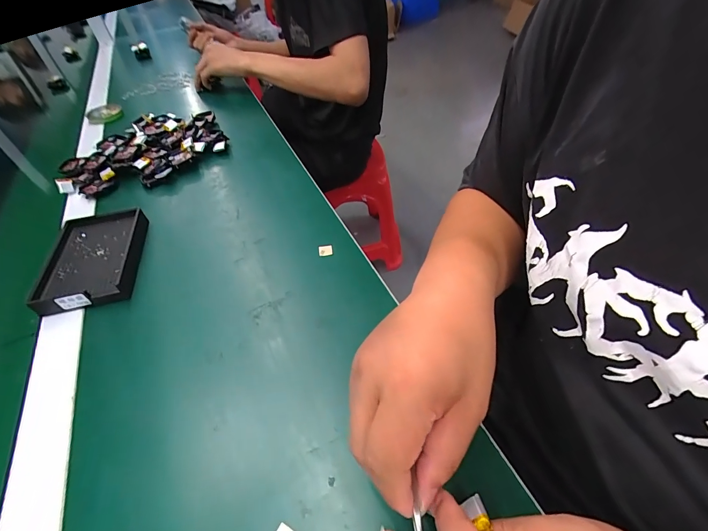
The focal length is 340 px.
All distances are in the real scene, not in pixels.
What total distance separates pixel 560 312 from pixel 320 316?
211 mm

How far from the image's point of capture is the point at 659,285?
7.31 inches

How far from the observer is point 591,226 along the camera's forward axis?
0.219 metres

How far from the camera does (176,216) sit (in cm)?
47.2

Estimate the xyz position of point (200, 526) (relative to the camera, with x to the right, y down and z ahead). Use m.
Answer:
(-0.105, 0.179, 0.234)

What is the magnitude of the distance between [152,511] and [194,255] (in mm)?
260

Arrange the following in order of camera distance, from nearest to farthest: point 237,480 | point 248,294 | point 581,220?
point 581,220
point 237,480
point 248,294

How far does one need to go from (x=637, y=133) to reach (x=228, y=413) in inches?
13.44

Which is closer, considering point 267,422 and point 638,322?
point 638,322

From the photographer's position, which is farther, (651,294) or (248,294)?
(248,294)

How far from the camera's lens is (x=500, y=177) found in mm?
325

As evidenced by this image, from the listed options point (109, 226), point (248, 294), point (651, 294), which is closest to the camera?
point (651, 294)

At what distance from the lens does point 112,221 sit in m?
0.441

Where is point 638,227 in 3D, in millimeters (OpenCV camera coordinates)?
(162, -22, 195)

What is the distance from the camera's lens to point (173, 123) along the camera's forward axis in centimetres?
57.3

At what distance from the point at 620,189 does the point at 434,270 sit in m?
0.122

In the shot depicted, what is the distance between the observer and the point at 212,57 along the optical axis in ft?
2.350

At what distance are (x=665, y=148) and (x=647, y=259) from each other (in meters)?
0.059

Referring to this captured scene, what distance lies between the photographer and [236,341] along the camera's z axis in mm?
330

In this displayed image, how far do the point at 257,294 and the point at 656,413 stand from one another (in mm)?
337

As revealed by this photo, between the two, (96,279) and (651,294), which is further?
(96,279)

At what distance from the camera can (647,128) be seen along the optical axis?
188 mm

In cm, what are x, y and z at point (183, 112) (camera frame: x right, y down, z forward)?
(-41.4, -37.1, 83.2)
